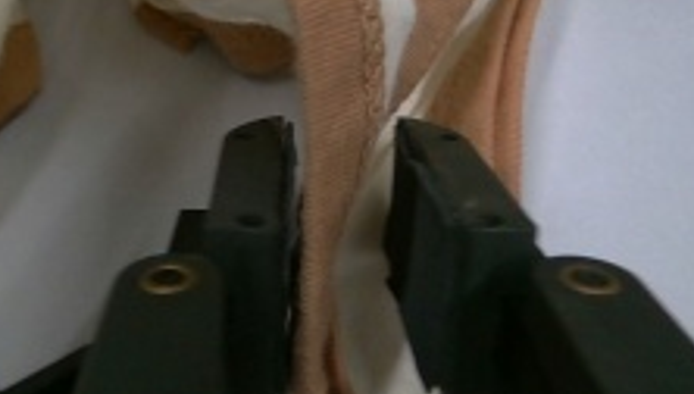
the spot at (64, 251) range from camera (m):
0.108
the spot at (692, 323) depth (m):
0.123
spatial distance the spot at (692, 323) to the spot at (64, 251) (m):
0.107
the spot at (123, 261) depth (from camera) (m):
0.109
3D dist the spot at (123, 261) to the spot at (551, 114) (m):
0.083
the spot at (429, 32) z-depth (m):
0.100
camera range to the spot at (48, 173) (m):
0.112
